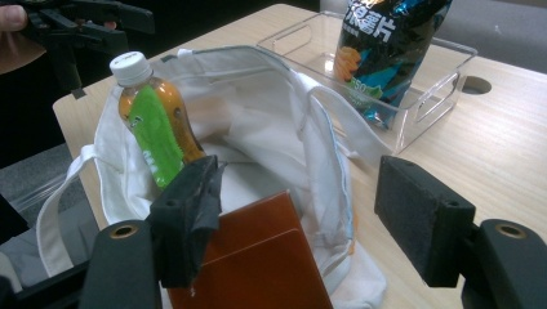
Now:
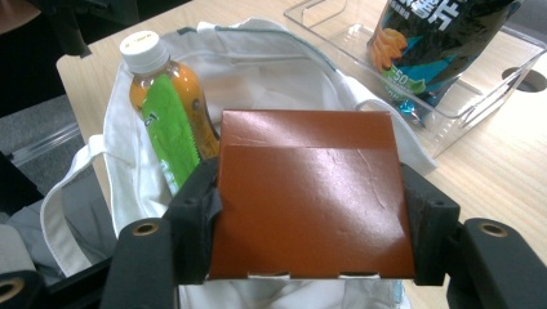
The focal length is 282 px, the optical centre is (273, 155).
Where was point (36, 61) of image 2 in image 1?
[32, 114]
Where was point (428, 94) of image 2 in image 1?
[387, 100]
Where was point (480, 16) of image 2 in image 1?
[413, 27]
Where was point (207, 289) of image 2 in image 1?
hidden
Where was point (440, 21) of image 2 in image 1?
[383, 34]
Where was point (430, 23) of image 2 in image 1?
[375, 37]
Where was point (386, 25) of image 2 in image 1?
[342, 44]
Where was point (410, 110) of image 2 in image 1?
[374, 114]
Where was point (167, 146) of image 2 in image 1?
[149, 137]
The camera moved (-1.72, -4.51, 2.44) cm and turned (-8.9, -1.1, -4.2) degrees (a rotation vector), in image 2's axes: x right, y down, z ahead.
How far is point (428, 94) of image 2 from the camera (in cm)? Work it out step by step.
In image 1: (387, 100)
Lens distortion: small
With the camera's turn undone = (387, 100) rotated by (8.9, 1.1, 4.2) degrees = (404, 61)
Shift in y = 61 − 94 = -33 px
Pixels from centre = 61 − 155 = -94 px
Depth = (focal length × move down − pixels from centre × move ahead) / shift = (282 × (-4.51) − (-94) × 2.44) / (-33) = (-1271.82 − (-229.36)) / (-33) = -1042.46 / (-33) = 31.6 cm
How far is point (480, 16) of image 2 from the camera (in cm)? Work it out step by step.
In image 1: (413, 27)
Lens distortion: small
With the camera's turn undone = (413, 27) rotated by (8.9, 1.1, 4.2) degrees = (444, -20)
Shift in x = 444 − 480 = -36 px
Pixels from centre = 444 − 273 = 171 px
Depth = (focal length × move right − pixels from centre × move ahead) / shift = (282 × (-1.72) − 171 × 2.44) / (-36) = (-485.04 − 417.24) / (-36) = -902.28 / (-36) = 25.1 cm
